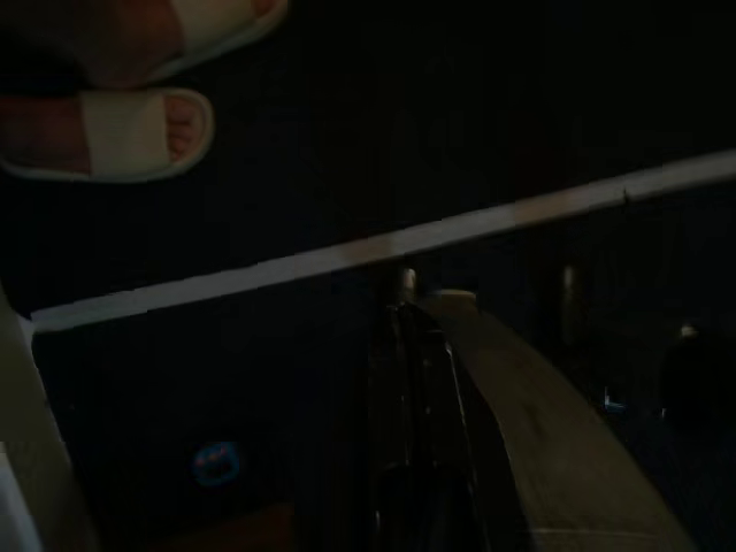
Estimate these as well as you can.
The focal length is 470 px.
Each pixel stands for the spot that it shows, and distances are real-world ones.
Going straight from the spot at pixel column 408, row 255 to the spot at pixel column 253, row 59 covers 0.314 metres.
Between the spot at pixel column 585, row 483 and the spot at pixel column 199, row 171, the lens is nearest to the spot at pixel column 585, row 483.
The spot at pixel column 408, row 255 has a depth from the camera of 0.627 metres.
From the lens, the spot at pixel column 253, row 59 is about 0.575 metres away.
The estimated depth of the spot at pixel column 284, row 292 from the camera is 0.622 metres.
